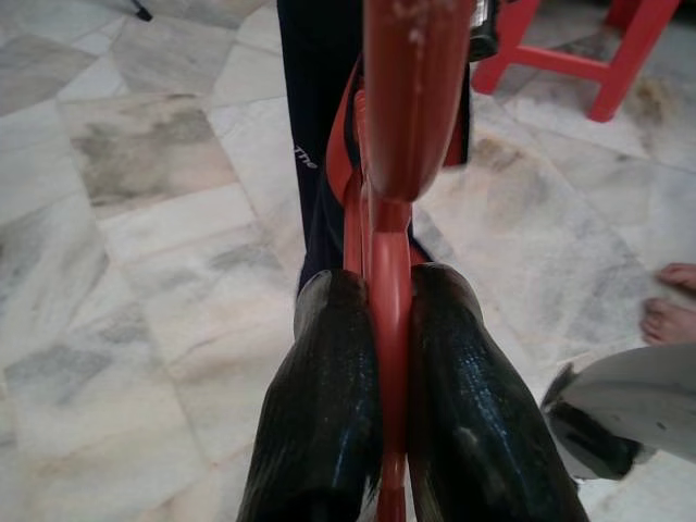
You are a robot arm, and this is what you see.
**In this picture, how far from the camera is the spot at pixel (600,171)?
(A) 0.519 m
(B) 1.435 m
(C) 1.023 m
(D) 0.729 m**
C

**depth of the spot at pixel (609,452)
(A) 1.297 m
(B) 0.704 m
(C) 2.389 m
(D) 0.383 m**
D

**please estimate depth for the spot at pixel (575,131)
(A) 1.652 m
(B) 1.075 m
(C) 0.699 m
(D) 2.539 m**
B

**The spot at pixel (8,233) and the spot at pixel (400,123): which of them is farther from the lens?
(A) the spot at pixel (400,123)
(B) the spot at pixel (8,233)**
B

**Tell me if the spot at pixel (624,90) is beyond 0.6 m from the camera.
(A) Yes
(B) No**
A

**distance from camera to the spot at pixel (42,138)?
(A) 3.561 m
(B) 1.056 m
(C) 1.939 m
(D) 6.540 m**
B

